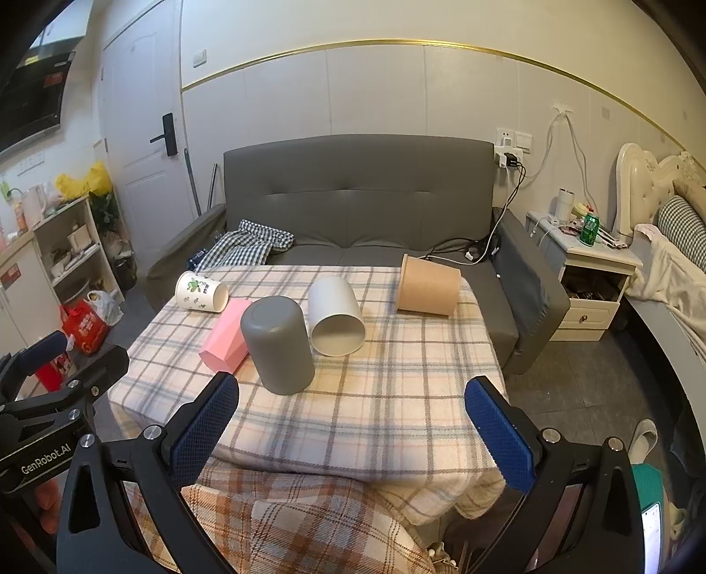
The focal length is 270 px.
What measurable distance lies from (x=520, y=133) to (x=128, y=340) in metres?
2.20

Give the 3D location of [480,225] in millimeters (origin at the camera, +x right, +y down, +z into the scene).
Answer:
(501, -279, 959)

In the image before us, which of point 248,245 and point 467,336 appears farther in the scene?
point 248,245

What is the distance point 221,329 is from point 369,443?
0.745 ft

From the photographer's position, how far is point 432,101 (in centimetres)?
84.4

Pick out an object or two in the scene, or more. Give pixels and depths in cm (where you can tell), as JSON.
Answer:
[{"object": "pink faceted cup", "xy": [225, 340], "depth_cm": 31.3}, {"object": "white cup", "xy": [336, 319]}, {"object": "grey cup", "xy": [277, 345], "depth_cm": 25.9}, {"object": "printed paper cup", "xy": [202, 291], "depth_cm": 41.0}, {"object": "brown paper cup", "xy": [428, 286], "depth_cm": 37.3}, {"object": "nightstand", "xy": [587, 264]}]

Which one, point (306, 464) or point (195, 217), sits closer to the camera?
point (306, 464)

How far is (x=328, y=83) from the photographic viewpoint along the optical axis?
0.86 meters

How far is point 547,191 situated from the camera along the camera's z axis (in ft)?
3.06

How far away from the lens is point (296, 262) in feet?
3.31

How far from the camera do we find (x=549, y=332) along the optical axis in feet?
1.95

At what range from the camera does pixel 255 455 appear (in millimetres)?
238

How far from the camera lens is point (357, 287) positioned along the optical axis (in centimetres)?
49.0

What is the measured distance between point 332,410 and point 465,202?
0.93 meters

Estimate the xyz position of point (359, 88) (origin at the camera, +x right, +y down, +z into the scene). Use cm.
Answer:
(2.8, -84.1, 86.4)

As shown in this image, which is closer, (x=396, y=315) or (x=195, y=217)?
(x=396, y=315)

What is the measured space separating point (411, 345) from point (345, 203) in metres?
0.80

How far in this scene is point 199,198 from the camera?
1.27 metres
